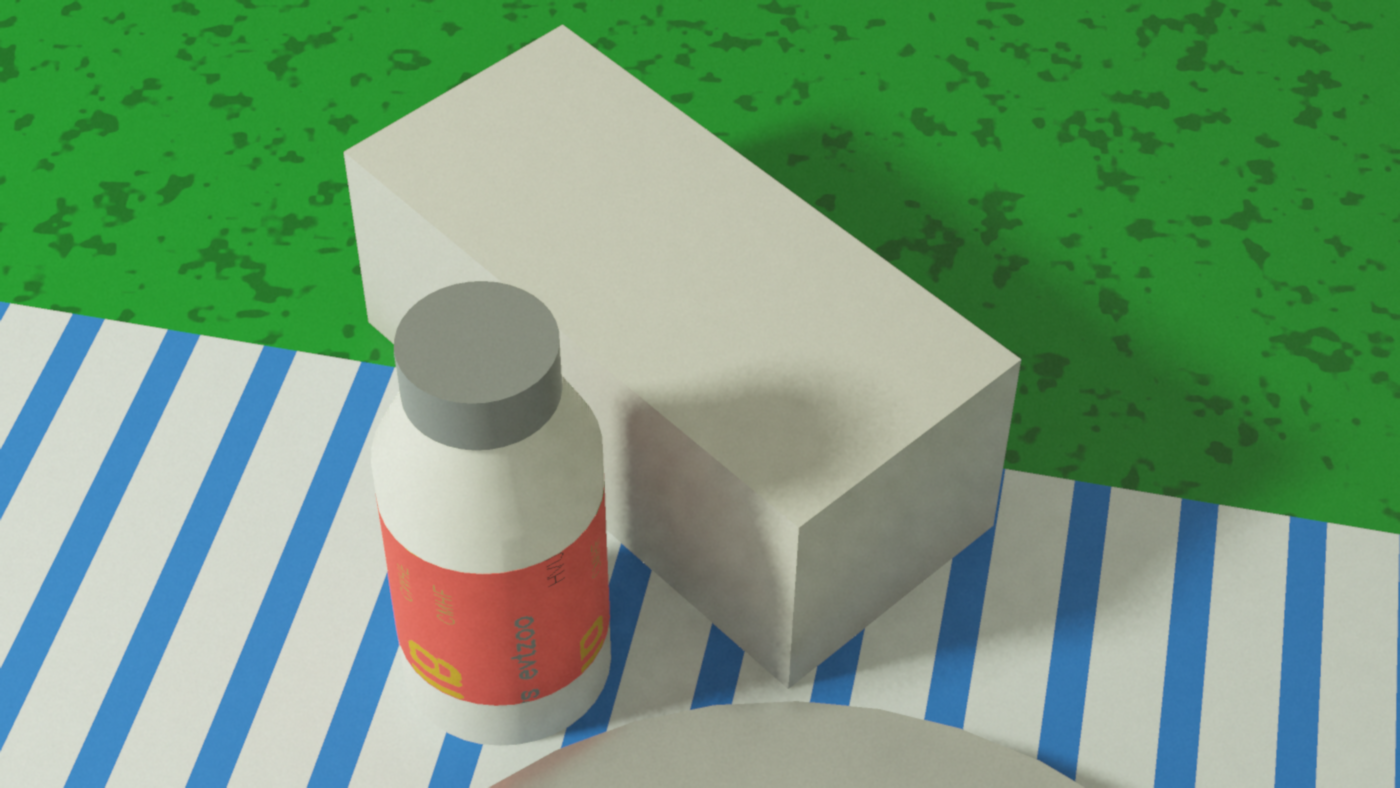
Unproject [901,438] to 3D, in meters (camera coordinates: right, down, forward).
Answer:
(0.040, 0.009, 0.464)

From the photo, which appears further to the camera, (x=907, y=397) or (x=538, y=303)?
(x=907, y=397)

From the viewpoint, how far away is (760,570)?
47.1 cm

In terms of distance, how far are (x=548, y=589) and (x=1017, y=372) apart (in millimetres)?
109

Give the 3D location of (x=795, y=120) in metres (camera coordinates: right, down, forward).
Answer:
(0.025, -0.072, 0.608)

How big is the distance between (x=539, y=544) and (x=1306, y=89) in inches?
11.29

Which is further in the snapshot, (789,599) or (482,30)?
(482,30)

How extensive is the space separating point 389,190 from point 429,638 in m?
0.107

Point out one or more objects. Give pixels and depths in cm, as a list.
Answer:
- block (702, 343): 48.0 cm

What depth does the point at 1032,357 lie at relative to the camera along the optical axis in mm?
554

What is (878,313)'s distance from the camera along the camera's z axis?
1.596 ft

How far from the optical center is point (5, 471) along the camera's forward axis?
0.528 meters

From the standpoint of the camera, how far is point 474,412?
0.412 m

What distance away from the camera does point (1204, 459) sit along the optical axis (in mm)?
534

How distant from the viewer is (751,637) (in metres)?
0.491

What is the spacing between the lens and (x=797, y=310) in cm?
48.7

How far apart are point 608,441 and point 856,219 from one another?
121 millimetres

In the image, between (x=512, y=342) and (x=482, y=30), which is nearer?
(x=512, y=342)
